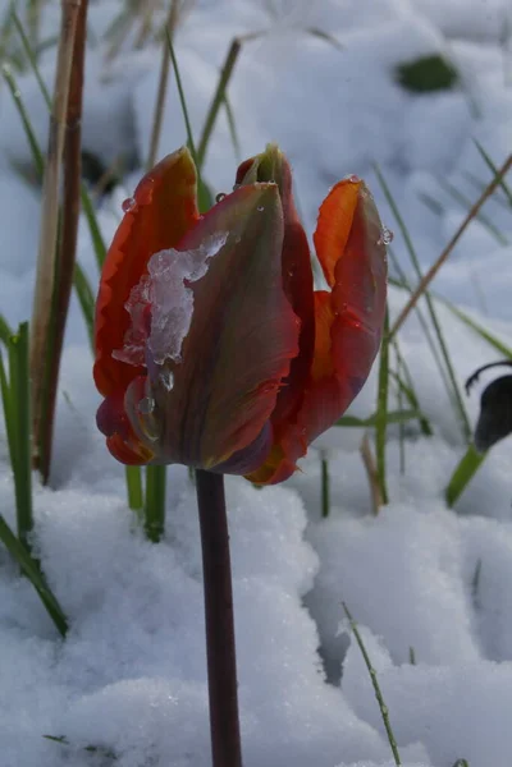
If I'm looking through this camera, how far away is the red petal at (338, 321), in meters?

Approximately 0.235 m.

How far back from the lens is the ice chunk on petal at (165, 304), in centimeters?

Roughly 22.5 cm.

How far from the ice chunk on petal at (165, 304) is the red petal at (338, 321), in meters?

0.032 m

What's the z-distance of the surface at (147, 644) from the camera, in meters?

Its depth is about 0.342 m.

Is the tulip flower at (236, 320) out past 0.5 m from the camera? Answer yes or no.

No

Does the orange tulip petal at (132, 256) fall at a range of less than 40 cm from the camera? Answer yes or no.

Yes

